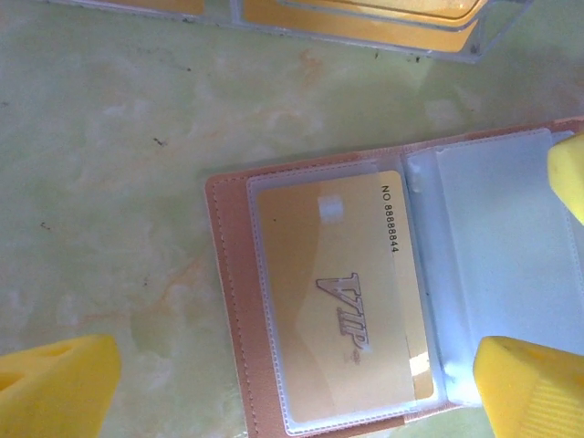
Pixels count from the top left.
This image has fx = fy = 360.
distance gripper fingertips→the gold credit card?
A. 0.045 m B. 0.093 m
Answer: A
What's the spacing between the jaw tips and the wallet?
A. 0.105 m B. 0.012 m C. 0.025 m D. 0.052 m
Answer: D
